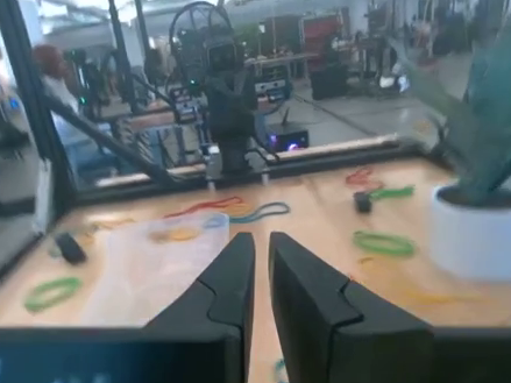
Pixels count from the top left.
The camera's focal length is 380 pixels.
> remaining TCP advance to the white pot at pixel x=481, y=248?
22.5 cm
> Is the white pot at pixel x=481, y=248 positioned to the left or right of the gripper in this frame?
right
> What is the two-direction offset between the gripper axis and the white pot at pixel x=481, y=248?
23.2 cm to the right; 12.4 cm down
